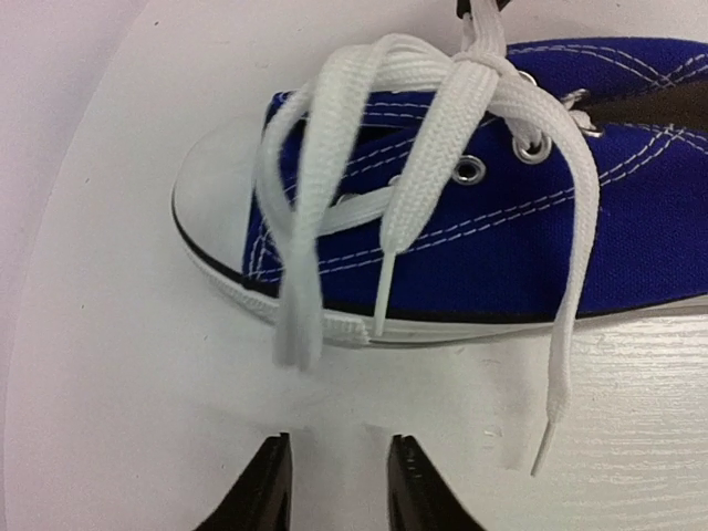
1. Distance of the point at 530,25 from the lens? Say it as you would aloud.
Fourteen centimetres
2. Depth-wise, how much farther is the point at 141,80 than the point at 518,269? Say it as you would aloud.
Twenty centimetres
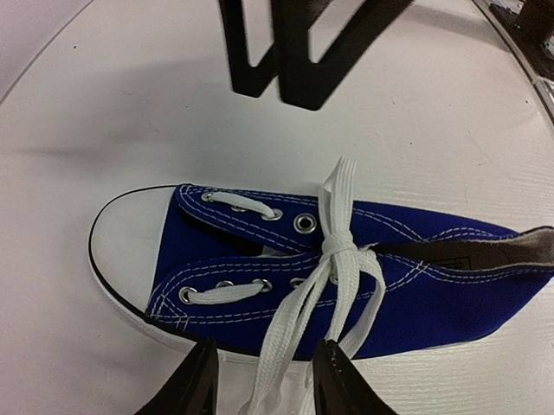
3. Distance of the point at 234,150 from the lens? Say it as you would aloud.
Twenty-one centimetres
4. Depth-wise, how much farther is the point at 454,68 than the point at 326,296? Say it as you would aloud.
Fourteen centimetres
